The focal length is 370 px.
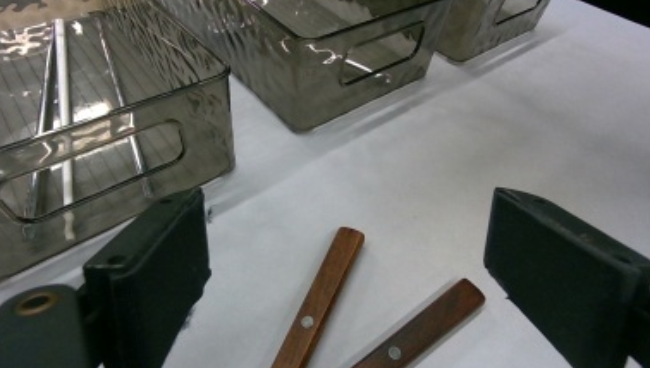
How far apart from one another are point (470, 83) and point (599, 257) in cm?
30.6

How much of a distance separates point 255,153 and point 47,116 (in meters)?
0.153

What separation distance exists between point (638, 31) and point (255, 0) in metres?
0.451

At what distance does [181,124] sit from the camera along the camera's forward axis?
0.193m

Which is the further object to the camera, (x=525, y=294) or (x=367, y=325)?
(x=367, y=325)

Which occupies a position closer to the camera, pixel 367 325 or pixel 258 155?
pixel 367 325

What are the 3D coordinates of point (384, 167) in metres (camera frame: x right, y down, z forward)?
(0.042, -0.011, 0.264)

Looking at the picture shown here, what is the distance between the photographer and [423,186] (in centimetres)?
25.7

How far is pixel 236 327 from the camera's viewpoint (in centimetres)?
18.4

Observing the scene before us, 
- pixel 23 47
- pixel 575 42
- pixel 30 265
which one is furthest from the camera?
pixel 575 42

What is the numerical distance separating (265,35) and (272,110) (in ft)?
0.193

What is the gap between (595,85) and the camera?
1.189ft

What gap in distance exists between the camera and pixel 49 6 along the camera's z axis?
1.095 feet

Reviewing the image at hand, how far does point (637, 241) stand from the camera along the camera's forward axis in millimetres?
242

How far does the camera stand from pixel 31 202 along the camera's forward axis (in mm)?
211

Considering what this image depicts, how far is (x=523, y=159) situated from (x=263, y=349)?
0.756ft

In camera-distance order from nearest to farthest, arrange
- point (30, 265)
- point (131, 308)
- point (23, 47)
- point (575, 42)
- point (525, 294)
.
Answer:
point (131, 308), point (525, 294), point (30, 265), point (23, 47), point (575, 42)

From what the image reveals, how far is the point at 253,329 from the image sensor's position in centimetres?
18.4

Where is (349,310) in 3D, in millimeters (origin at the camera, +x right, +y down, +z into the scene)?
(13, 66, 195)

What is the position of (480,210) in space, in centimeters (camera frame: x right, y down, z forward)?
(10.2, 1.8, 24.7)

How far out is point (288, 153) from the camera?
264mm

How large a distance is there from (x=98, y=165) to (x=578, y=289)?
256mm

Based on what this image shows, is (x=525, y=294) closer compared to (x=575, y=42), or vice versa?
(x=525, y=294)
